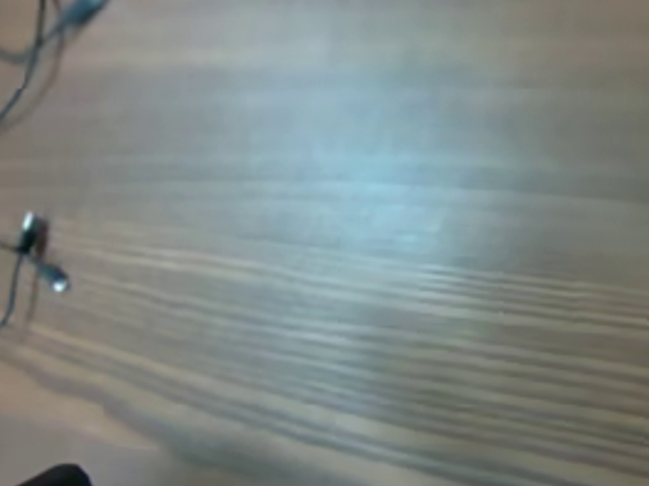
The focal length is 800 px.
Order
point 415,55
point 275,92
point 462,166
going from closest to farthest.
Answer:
1. point 462,166
2. point 415,55
3. point 275,92

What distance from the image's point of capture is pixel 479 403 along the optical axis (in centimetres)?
43.9

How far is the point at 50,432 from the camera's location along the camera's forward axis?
2.033 ft

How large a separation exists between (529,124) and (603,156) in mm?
50

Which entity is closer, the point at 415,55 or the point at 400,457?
the point at 400,457

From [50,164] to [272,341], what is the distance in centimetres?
26.3

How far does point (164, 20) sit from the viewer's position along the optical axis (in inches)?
25.10

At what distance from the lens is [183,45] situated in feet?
2.035

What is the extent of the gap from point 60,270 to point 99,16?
205 millimetres

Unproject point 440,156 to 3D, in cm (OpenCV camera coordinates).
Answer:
(7.1, -5.2, 48.1)

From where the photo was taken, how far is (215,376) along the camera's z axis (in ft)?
1.792

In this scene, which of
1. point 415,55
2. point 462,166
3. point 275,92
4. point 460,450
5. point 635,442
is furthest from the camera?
point 275,92

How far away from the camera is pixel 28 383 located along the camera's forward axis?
0.642m

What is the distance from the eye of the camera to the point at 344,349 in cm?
49.4

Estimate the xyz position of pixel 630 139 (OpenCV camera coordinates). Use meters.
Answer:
(0.167, -0.057, 0.416)

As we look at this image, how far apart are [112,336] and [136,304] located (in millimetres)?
30

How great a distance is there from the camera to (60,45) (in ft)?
2.290

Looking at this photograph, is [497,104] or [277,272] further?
[277,272]

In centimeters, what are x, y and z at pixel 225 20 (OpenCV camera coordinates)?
(-6.8, -16.2, 60.2)

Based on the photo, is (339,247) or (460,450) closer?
(460,450)

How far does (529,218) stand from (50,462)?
0.386m

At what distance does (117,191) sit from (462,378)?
1.019 feet

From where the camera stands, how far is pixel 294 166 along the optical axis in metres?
0.541
